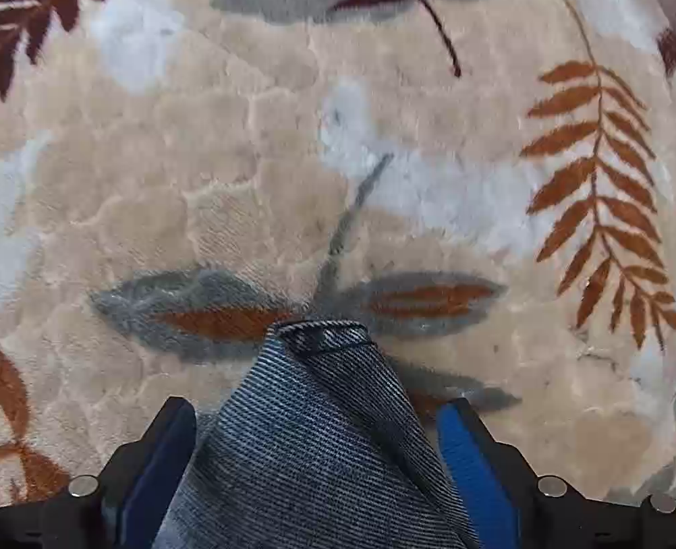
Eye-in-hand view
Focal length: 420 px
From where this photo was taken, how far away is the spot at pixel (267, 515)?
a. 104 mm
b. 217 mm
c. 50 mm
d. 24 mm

a

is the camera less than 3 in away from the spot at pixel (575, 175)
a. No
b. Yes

a

